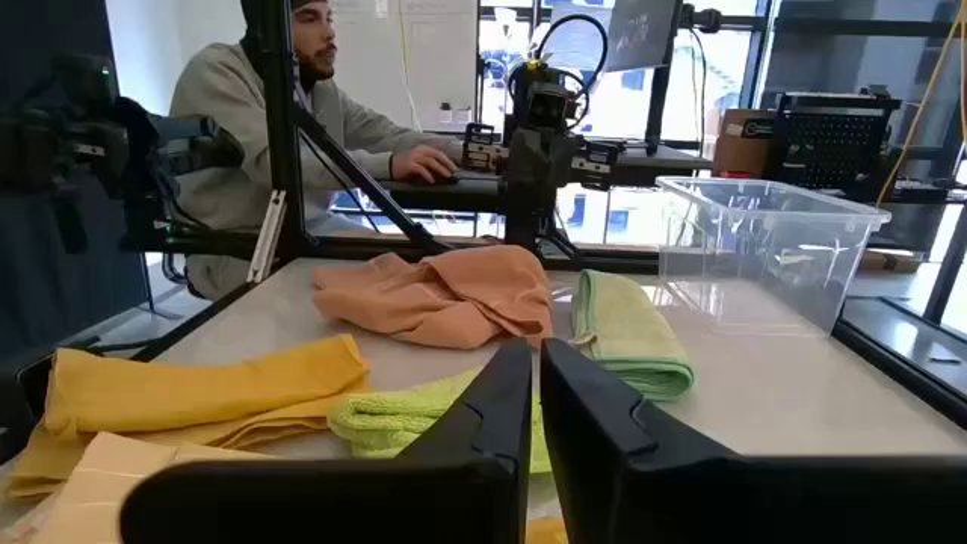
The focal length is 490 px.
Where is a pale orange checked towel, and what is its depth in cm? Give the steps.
Location: (464, 296)
Endpoints: (318, 305), (549, 294)
Size in the image = √((549 - 318)² + (305 - 294)²) = 231 px
Real size ≈ 25.6 cm
Depth = focal length · real size / size in the image = 490 · 25.6 / 231 = 54.3 cm
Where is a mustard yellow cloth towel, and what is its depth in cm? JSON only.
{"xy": [244, 405], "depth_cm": 36.5}
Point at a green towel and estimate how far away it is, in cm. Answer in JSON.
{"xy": [626, 339], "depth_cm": 47.1}
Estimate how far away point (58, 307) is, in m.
2.186
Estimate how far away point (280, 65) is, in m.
0.695
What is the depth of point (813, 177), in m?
2.154
